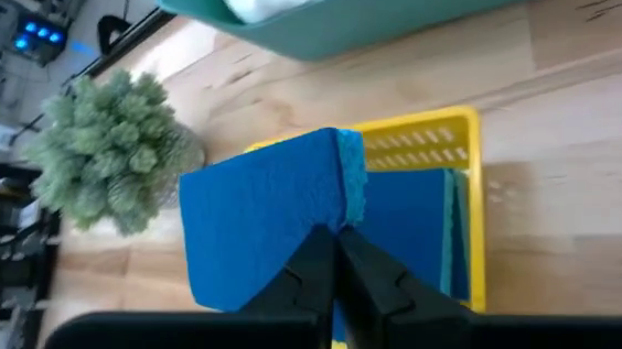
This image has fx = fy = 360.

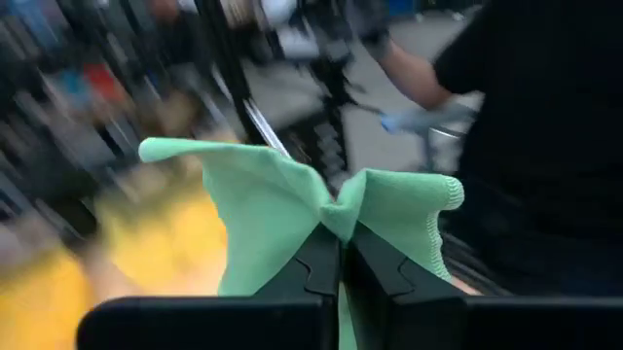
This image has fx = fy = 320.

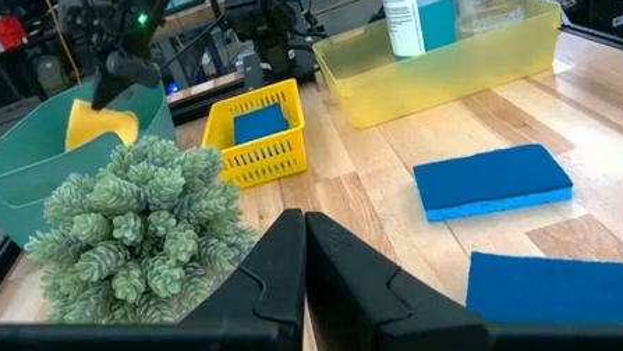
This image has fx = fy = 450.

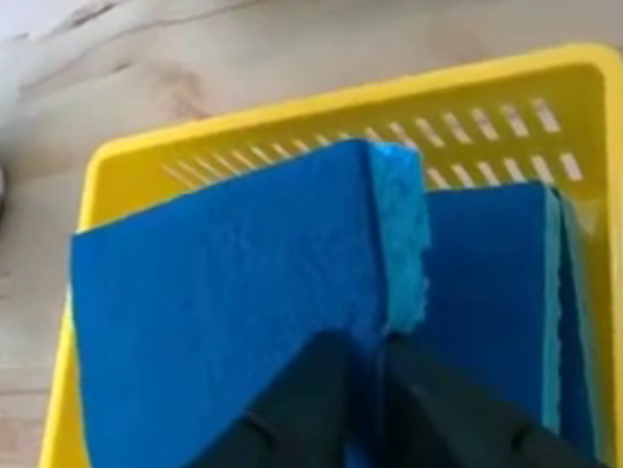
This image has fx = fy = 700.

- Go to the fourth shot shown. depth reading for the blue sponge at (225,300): 11.9 centimetres
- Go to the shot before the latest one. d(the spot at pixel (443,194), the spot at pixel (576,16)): 52.6 centimetres
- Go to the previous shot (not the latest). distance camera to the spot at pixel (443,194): 37.1 centimetres
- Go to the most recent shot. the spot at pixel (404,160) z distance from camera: 11.6 centimetres
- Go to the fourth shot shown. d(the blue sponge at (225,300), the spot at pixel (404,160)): 3.8 centimetres
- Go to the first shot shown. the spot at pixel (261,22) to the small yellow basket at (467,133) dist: 14.8 centimetres
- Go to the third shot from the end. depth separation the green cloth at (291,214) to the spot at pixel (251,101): 52.3 centimetres
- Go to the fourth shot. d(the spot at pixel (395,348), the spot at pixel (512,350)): 5.0 centimetres
